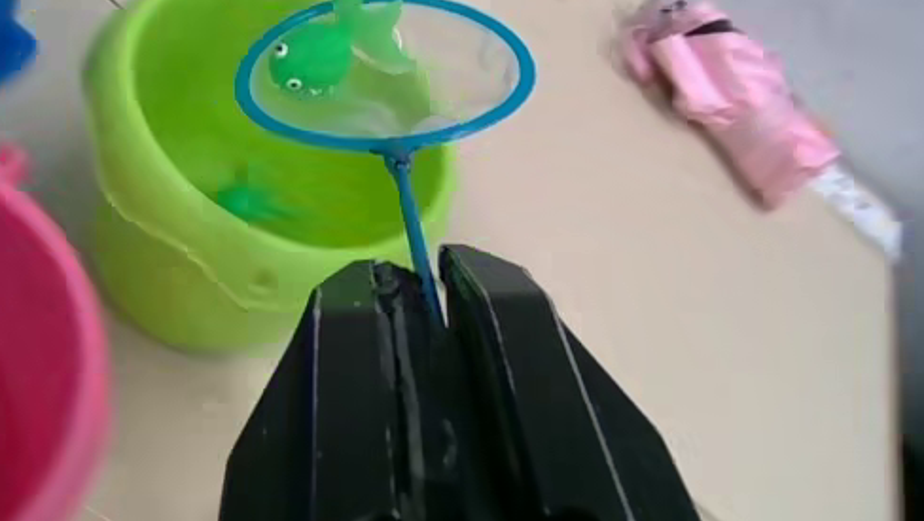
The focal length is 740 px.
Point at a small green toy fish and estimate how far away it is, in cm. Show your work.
Location: (313, 59)
Endpoints: (281, 40), (399, 8)
Span in pixels = sqrt((399 - 281)**2 + (40 - 8)**2) = 122 px
Physical span ~ 3.4 cm
Distance = focal length * physical span / span in pixels = 740 * 3.4 / 122 = 20.6 cm
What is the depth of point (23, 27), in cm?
28.4
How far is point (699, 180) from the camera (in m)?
0.509
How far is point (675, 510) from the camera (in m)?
0.059
